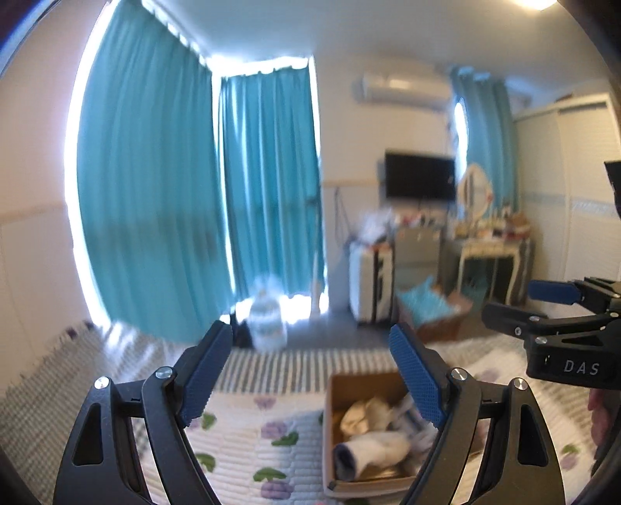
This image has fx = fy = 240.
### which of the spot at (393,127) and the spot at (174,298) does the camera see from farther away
spot at (393,127)

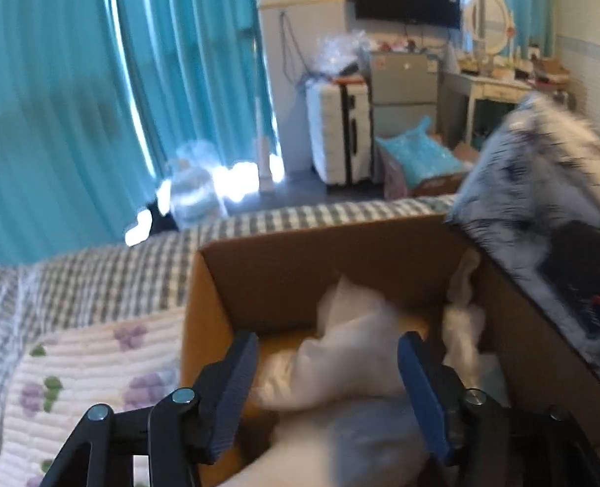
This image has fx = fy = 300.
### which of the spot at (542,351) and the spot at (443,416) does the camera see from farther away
spot at (542,351)

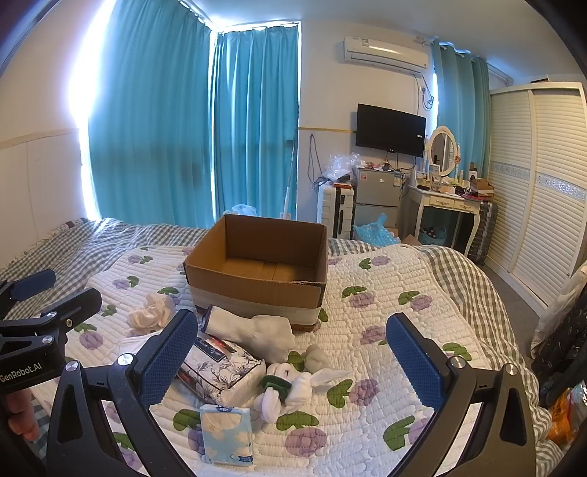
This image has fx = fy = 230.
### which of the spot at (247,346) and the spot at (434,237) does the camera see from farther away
spot at (434,237)

